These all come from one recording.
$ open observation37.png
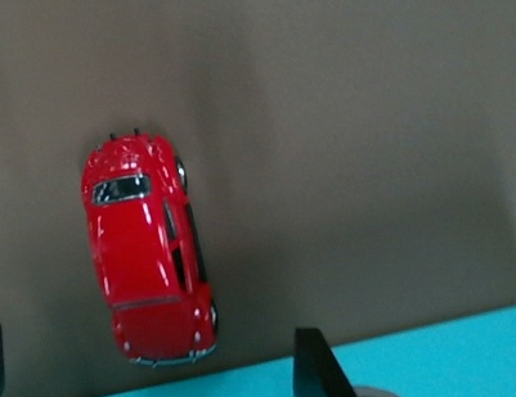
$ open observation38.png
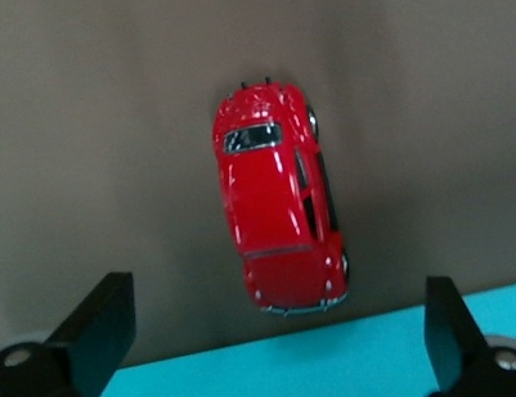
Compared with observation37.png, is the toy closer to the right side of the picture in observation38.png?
yes
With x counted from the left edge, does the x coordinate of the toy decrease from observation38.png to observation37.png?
yes
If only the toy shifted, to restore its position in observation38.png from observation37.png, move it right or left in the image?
right
